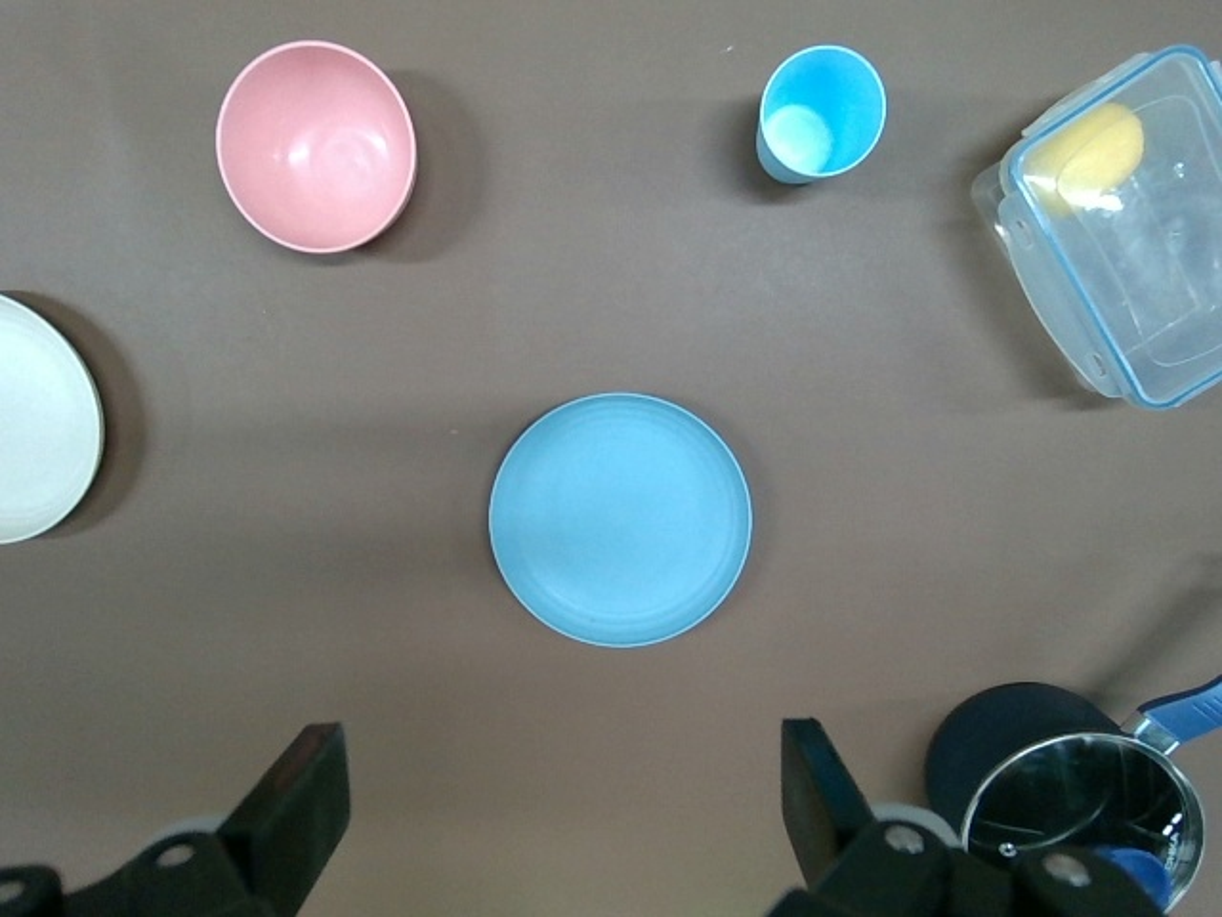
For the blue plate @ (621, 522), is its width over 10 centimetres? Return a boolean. true
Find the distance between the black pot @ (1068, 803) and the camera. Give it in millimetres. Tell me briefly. From the lens, the black pot @ (1068, 803) is about 572 millimetres away.
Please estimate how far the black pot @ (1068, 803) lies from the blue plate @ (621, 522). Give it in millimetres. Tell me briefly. The 3D distance between the black pot @ (1068, 803) and the blue plate @ (621, 522) comes to 413 millimetres.
